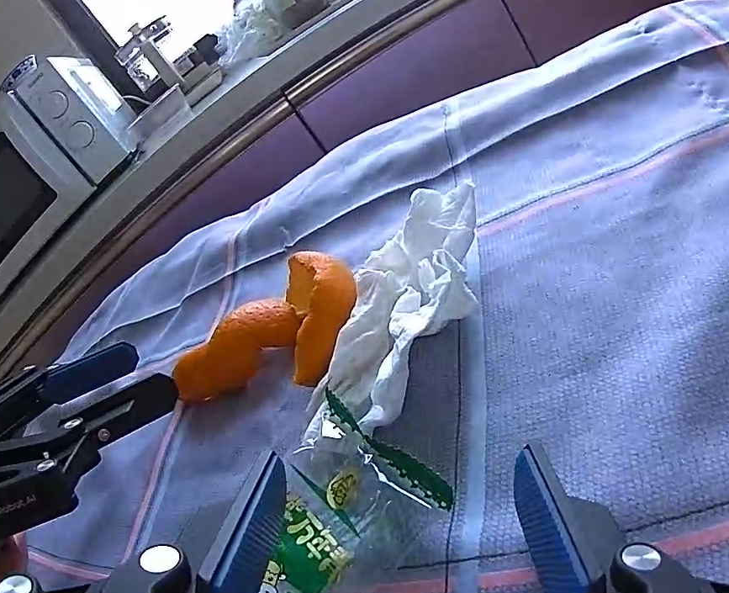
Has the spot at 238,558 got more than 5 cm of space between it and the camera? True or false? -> True
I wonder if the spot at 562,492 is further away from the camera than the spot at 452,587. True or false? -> False
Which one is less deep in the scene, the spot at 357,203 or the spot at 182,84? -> spot at 357,203
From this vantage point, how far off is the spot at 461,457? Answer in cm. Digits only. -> 14.5
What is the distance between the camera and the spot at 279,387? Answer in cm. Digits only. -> 22.4
